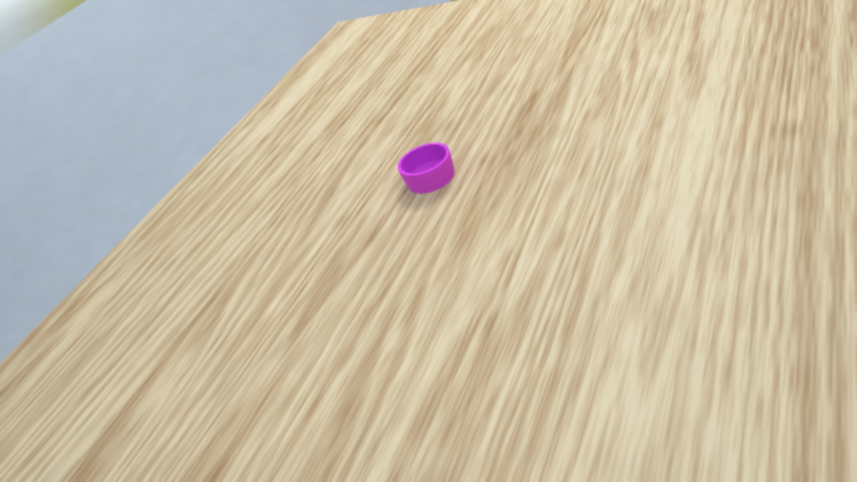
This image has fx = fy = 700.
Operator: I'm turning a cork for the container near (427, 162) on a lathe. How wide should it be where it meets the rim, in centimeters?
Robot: 2.7 cm
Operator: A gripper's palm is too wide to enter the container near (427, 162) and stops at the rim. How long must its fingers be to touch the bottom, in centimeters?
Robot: 1.1 cm
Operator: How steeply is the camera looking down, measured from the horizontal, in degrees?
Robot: 36 deg
